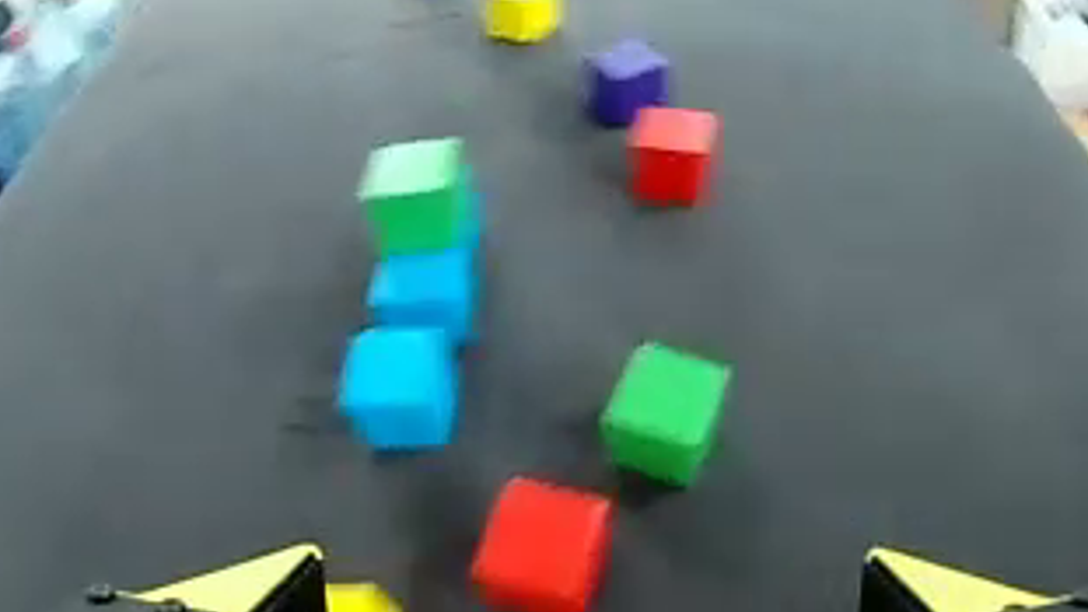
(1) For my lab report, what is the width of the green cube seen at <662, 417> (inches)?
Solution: Just about 1.3 in.
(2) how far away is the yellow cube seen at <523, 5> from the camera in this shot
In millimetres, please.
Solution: Estimated at 413 mm.
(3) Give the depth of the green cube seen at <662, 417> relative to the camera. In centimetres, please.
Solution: Estimated at 22.4 cm.
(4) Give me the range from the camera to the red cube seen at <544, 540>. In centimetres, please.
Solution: 20.1 cm from the camera.
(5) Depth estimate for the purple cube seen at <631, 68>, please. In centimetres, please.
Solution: Depth: 35.0 cm.
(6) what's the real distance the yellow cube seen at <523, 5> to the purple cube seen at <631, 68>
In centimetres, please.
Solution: I get 10.5 cm.
